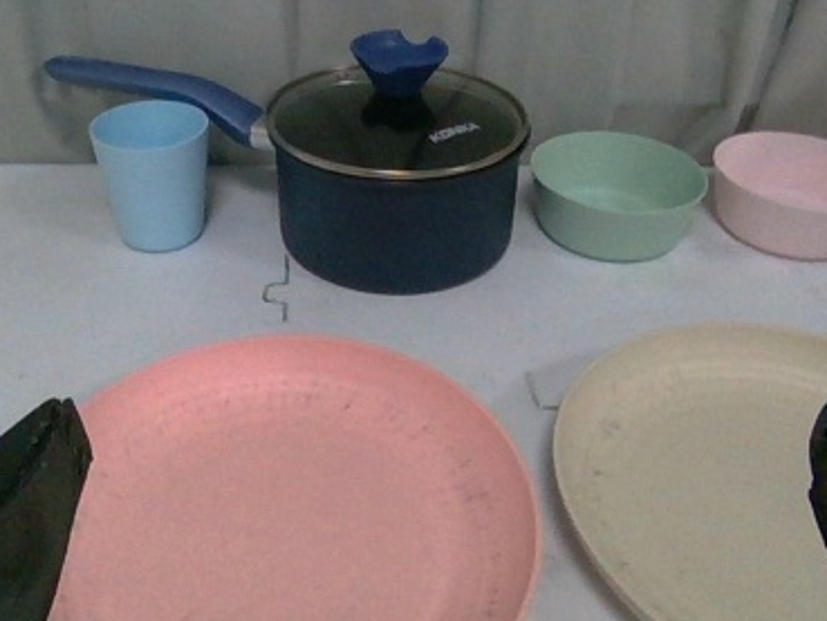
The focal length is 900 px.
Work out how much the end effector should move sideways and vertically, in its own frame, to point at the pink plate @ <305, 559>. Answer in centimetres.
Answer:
left by 3 centimetres, then down by 26 centimetres
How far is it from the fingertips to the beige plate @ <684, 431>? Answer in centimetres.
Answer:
39 centimetres
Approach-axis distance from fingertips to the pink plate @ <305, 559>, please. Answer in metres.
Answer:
0.19 metres
